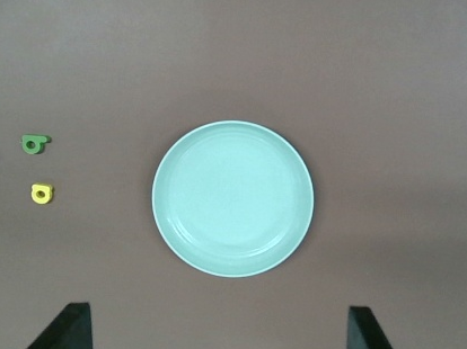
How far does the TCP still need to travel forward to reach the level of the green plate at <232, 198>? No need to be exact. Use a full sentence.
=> Ignoring sideways offset, the green plate at <232, 198> is ahead of the fingertips along the gripper's pointing direction by 15 inches.
